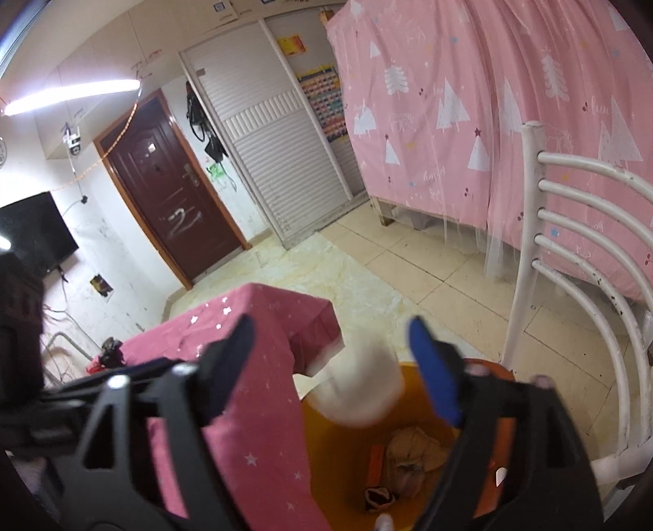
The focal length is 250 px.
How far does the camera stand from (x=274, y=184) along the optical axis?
1.937m

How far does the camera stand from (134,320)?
5.246 ft

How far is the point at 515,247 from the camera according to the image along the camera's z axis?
31.47 inches

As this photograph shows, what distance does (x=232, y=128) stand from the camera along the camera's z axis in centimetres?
163.6

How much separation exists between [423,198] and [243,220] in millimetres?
1924

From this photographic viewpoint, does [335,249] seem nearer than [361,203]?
Yes

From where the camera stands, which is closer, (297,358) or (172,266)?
(297,358)

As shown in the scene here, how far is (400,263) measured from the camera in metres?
1.417

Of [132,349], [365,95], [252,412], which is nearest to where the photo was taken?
[252,412]

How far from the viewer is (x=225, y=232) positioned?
250.8 cm

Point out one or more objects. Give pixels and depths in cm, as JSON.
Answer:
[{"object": "white metal chair", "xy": [532, 235], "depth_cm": 23.6}, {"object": "dark door", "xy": [171, 196], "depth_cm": 215.1}, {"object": "orange wrapper", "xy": [376, 461], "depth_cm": 32.4}]

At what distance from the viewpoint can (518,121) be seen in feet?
1.921

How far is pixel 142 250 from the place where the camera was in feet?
6.997

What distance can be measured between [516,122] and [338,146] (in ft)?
5.444

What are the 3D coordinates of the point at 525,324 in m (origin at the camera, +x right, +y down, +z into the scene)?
(0.314, 0.109, 0.307)

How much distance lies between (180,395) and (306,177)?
209.7cm

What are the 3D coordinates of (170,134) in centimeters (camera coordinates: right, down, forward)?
(-160.6, -123.0, 191.1)

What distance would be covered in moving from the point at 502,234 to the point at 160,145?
282.9 centimetres
